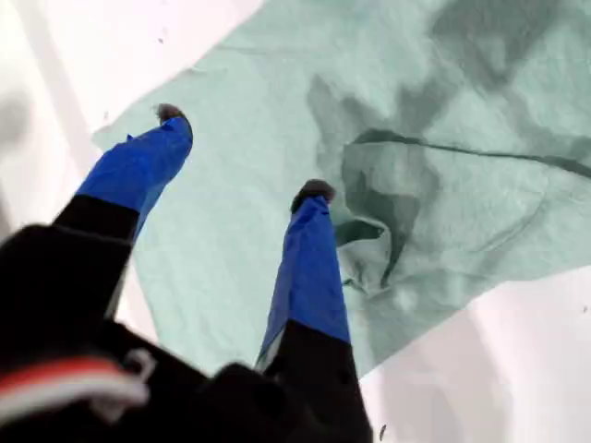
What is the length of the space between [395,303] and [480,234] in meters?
0.066

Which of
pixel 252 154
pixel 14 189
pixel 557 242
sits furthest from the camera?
pixel 14 189

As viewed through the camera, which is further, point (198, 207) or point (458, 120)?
point (198, 207)

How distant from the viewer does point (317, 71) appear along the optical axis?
11.05 inches

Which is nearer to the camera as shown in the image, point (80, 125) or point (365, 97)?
point (365, 97)

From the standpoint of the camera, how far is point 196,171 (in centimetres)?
34.0

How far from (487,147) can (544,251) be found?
0.061 meters

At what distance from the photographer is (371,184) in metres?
0.265

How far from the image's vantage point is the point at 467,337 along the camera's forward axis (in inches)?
10.47

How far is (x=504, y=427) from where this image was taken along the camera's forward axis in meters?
0.267

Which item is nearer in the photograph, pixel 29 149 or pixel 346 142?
pixel 346 142

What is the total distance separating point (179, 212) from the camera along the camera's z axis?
355mm

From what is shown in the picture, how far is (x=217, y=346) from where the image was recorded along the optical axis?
0.356m

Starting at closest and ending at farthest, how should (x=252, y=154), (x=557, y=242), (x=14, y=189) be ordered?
(x=557, y=242) → (x=252, y=154) → (x=14, y=189)

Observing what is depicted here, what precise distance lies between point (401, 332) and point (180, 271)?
7.08 inches

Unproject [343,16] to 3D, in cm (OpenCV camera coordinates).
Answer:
(2.9, -12.2, 26.9)

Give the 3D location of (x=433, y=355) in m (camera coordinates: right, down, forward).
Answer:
(0.085, 0.082, 0.277)

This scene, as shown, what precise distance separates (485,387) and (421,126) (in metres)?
0.156

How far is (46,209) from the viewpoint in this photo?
42.3cm

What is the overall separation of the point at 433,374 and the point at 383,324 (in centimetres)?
4.2

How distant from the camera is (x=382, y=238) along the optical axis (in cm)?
26.6

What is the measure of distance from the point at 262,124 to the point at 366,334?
0.510 ft

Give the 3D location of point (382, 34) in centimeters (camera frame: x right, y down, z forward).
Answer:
(5.1, -10.6, 25.7)
